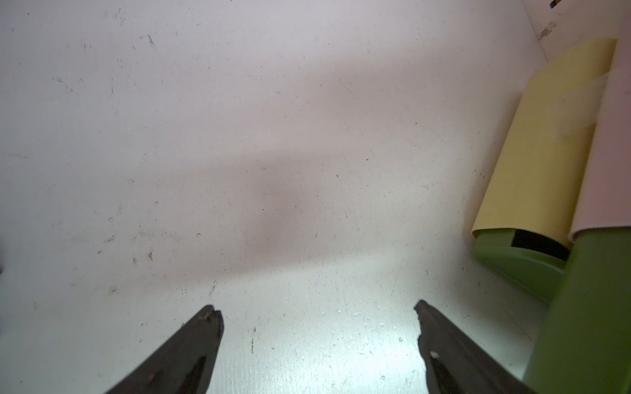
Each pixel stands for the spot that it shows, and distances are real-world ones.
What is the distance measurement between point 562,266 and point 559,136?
98 mm

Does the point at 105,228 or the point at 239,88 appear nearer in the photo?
the point at 105,228

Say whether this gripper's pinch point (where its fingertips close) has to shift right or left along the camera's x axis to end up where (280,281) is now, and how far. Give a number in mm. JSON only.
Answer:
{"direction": "left", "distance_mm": 31}

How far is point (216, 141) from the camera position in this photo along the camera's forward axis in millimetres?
210

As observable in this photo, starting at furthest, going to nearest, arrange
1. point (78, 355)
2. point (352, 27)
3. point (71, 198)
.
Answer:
point (352, 27) → point (71, 198) → point (78, 355)

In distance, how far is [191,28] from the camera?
232 millimetres

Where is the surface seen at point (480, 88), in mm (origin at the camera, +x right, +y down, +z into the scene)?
(195, -117, 260)

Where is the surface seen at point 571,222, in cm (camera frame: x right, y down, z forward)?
(18.3, 1.9, 15.7)

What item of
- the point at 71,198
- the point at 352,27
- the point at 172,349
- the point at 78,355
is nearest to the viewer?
the point at 172,349

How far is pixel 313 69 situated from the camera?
0.784ft

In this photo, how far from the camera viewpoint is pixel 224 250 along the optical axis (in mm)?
192

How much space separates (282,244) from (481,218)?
0.607ft

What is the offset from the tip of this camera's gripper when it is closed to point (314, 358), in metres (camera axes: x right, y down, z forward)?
(-0.001, 0.078, 0.088)

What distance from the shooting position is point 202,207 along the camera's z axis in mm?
197

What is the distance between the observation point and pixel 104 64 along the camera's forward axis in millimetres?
213

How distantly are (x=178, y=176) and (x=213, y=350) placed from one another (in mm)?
155

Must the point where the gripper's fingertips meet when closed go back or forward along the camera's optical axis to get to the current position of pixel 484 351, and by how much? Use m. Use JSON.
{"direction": "back", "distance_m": 0.031}

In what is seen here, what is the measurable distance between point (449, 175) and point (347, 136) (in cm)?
11.5

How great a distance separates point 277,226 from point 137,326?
13.0 cm

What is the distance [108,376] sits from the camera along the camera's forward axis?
0.165 meters

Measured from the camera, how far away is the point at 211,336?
9.1cm

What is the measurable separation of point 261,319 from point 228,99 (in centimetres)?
19.4

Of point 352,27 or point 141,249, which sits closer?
point 141,249

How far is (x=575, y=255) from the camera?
5.66 inches

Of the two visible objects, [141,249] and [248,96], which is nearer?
[141,249]

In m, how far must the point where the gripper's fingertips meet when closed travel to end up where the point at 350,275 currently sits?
0.111

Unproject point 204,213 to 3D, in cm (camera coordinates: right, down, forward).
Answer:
(-9.9, 1.7, 19.6)
